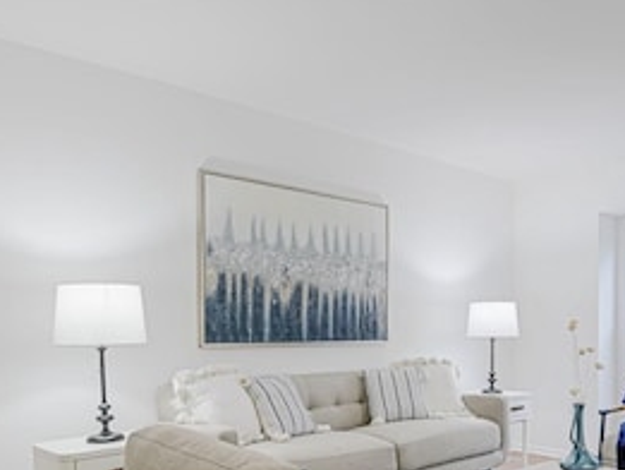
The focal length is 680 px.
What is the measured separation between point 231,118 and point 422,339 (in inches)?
89.1

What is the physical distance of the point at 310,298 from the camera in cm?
459

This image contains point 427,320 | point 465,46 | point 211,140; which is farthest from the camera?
point 427,320

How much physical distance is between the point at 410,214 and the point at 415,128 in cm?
81

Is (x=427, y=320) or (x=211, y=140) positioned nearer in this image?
(x=211, y=140)

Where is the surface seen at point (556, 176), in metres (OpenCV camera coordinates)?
(2.15, -0.49, 5.89)

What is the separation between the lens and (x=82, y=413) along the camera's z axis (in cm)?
353

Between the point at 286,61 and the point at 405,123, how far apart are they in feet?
4.10

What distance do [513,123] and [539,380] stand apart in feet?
7.81

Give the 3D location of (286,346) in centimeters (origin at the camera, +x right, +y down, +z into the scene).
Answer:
(-16, 75, 447)

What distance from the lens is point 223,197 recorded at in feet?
13.9

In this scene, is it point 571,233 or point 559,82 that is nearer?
point 559,82

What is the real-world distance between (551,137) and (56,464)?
388 cm

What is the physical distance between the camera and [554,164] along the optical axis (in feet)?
18.7

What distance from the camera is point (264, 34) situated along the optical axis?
3.40 m

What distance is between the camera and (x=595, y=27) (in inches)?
126

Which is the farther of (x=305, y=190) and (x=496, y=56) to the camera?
(x=305, y=190)

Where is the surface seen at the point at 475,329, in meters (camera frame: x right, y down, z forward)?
(1.29, 0.75, 5.16)

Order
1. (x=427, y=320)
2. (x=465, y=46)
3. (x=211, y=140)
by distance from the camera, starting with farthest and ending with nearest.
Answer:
(x=427, y=320) > (x=211, y=140) > (x=465, y=46)

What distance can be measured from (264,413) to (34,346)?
1.24 meters

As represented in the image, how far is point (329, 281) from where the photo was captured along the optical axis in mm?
4703

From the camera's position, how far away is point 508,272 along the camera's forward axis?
240 inches

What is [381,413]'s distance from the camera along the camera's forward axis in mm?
4354
